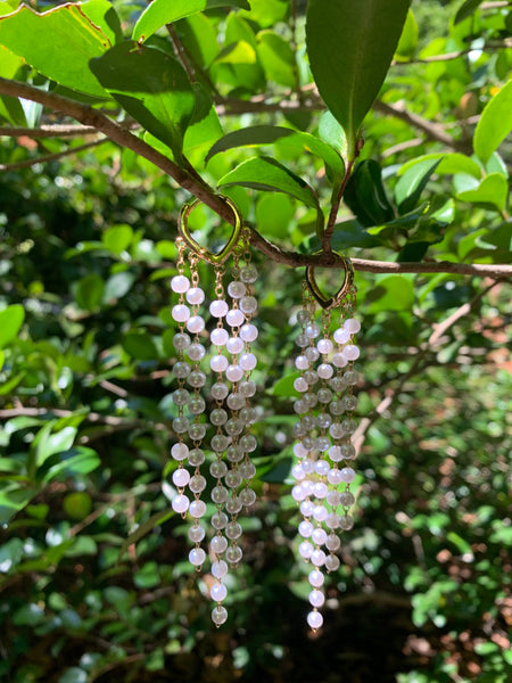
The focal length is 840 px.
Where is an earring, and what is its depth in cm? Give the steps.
Position in the image: (219, 394)
Opposite edges: (219, 623), (229, 203)
Apparent span = √((229 - 219)² + (623 - 203)²) = 420 px
Real span ≈ 12.0 cm
Distance = focal length × real span / apparent span = 840 × 12.0 / 420 = 24.0 cm
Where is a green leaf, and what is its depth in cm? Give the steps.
Position in the image: (282, 141)
Opposite edges: (221, 138), (340, 157)
Apparent span = √((340 - 221)² + (157 - 138)²) = 121 px
Real span ≈ 3.0 cm
Distance = focal length × real span / apparent span = 840 × 3.0 / 121 = 20.8 cm
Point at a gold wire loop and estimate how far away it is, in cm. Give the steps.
Position in the image: (204, 249)
Opposite edges: (180, 215), (234, 247)
Apparent span = √((234 - 180)² + (247 - 215)²) = 63 px
Real span ≈ 1.7 cm
Distance = focal length × real span / apparent span = 840 × 1.7 / 63 = 22.7 cm
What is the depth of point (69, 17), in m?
0.192
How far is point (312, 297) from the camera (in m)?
0.249
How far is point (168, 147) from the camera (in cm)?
20.7
